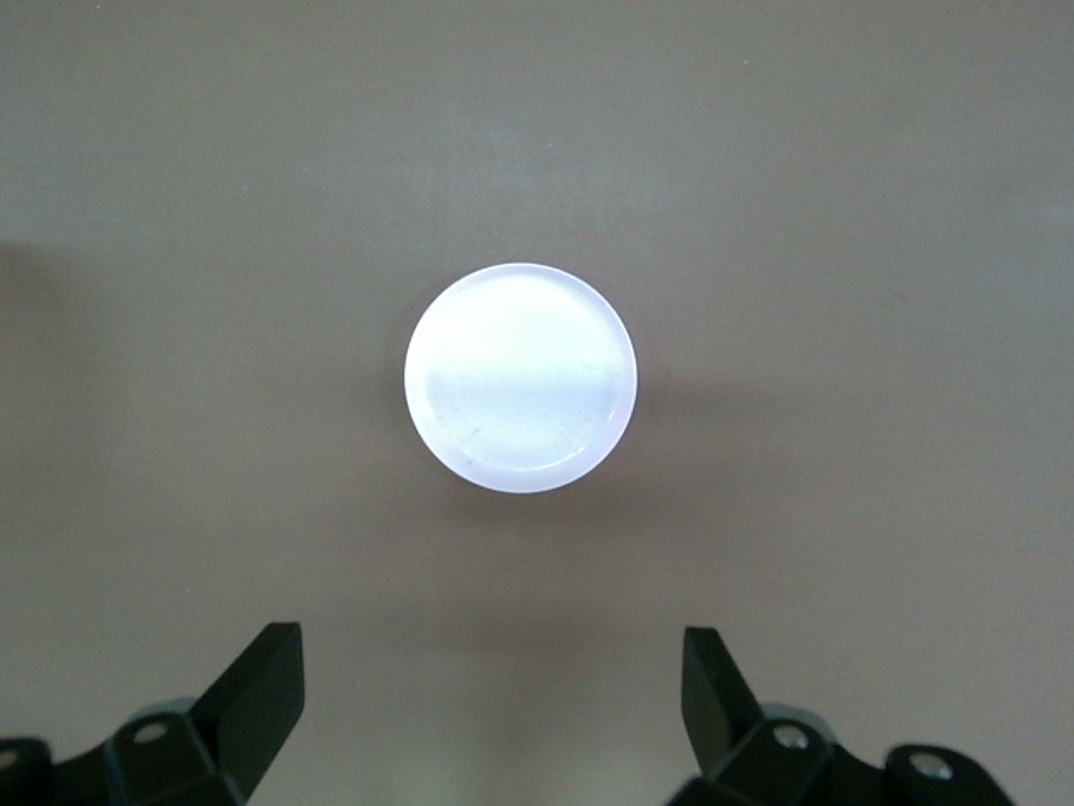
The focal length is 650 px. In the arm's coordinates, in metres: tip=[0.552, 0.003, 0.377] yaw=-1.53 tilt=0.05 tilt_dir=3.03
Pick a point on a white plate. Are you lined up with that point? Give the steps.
White plate: pixel (521, 378)
Where the gripper would land: (527, 402)
Offset right in the image ≈ -0.004 m
Offset up in the image ≈ 0.020 m
Image right, in the arm's axes = (cos(yaw), sin(yaw)) = (cos(-1.53), sin(-1.53)) = (0.041, -0.999)
Image up, in the arm's axes = (-sin(yaw), cos(yaw)) = (0.999, 0.041)
Move = offset right × image right + offset up × image up = -0.004 × (0.041, -0.999) + 0.020 × (0.999, 0.041) = (0.020, 0.005) m
Goal = tip + move = (0.552, 0.003) + (0.020, 0.005) = (0.572, 0.008) m
Length of the move = √(0.020² + 0.005²) = 0.021 m
Lined up (within 0.02 m)? 0.021 ≥ 0.02, so no
